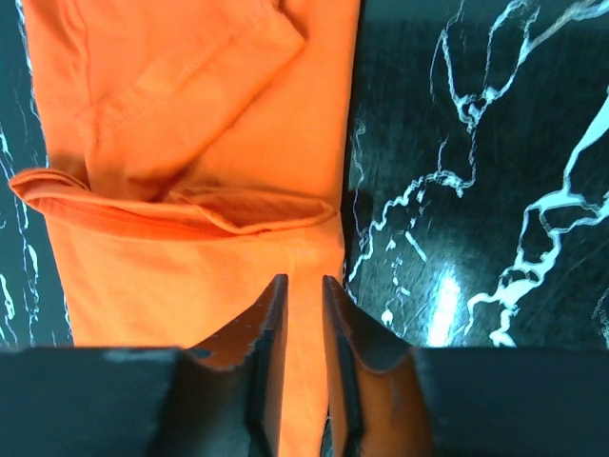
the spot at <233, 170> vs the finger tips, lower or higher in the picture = Higher.
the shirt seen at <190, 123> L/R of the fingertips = Left.
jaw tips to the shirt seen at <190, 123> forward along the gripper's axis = 4 inches.
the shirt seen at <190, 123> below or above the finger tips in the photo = Above.
